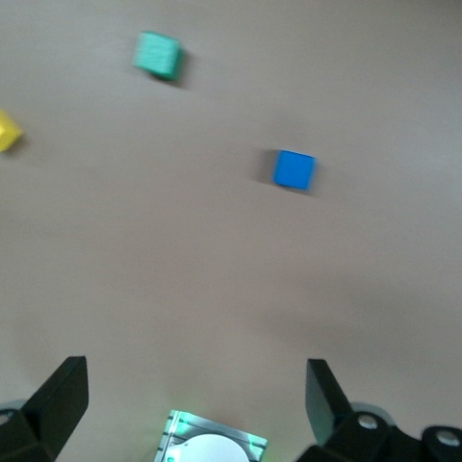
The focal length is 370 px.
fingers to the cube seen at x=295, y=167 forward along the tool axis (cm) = 39.3
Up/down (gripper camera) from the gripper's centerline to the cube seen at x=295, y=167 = up
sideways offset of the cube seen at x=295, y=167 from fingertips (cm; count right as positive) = 11.5
